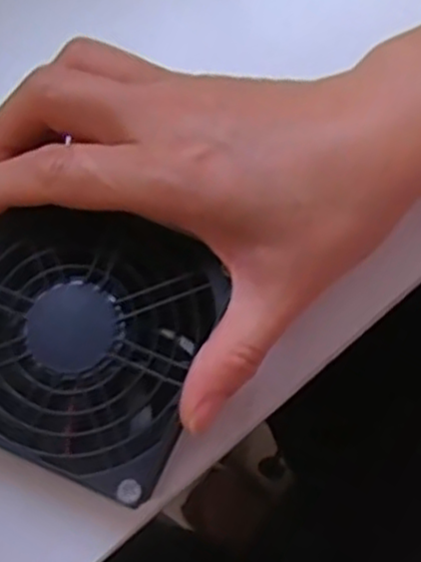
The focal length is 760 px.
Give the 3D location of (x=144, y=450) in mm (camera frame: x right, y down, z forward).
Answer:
(-22, 57, 254)

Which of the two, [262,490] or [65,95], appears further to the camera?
[262,490]

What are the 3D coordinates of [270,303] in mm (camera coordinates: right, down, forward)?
(20, 8, 251)

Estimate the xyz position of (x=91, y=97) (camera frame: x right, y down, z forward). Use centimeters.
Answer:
(-3.9, -6.0, 25.2)

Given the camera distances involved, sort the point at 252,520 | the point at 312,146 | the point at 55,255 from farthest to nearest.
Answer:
the point at 252,520
the point at 55,255
the point at 312,146

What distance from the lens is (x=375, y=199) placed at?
0.244 metres

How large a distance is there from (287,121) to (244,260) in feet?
0.156

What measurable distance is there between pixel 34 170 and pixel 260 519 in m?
0.338

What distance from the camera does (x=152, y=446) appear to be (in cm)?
25.5

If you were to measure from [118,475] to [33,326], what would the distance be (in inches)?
2.31

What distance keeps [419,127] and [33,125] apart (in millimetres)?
128

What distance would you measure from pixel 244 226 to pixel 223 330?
0.115 ft

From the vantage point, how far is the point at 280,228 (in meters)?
0.243

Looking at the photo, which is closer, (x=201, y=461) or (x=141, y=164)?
(x=141, y=164)

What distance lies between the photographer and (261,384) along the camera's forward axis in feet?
0.936

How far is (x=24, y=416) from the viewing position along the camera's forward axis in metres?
0.256

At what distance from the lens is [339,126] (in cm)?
24.4

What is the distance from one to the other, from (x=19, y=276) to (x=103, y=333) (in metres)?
0.035

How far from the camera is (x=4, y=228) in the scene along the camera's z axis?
271 millimetres

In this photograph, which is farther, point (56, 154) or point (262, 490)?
point (262, 490)

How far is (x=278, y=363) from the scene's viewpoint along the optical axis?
290 millimetres

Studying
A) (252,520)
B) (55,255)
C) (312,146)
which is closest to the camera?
(312,146)

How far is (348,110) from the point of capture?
0.248 metres
